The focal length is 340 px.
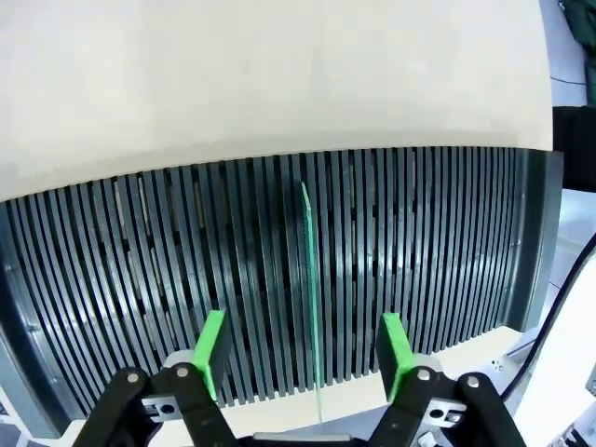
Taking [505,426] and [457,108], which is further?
[457,108]

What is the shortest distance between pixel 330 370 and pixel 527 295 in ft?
0.66

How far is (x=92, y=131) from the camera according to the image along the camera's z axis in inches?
6.93

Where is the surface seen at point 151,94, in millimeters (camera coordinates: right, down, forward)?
(-91, -85, 181)

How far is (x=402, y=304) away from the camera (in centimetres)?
24.4

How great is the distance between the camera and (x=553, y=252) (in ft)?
0.83

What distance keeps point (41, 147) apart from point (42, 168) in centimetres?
1.4

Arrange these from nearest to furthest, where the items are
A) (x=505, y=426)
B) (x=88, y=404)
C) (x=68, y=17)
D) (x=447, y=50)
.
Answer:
(x=505, y=426) < (x=68, y=17) < (x=88, y=404) < (x=447, y=50)

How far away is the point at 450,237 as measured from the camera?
239 millimetres

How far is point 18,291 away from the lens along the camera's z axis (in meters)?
0.16

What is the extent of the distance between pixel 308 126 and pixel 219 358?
0.15m

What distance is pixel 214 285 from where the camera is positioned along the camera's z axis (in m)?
0.20

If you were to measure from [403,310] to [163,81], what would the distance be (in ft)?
0.77

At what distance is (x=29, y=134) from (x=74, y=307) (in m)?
0.12

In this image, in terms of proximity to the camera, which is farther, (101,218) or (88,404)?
(88,404)

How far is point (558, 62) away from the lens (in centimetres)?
130.6

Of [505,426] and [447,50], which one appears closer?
[505,426]

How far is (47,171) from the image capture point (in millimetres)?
173

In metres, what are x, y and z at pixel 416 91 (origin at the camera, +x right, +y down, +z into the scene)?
(0.090, -0.106, 0.226)

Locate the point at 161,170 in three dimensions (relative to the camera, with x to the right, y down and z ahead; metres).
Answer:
(-0.076, -0.034, 0.174)

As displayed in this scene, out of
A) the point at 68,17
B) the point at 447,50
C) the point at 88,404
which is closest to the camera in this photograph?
the point at 68,17

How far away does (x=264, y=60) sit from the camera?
19.3 cm

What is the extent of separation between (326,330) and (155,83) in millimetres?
202
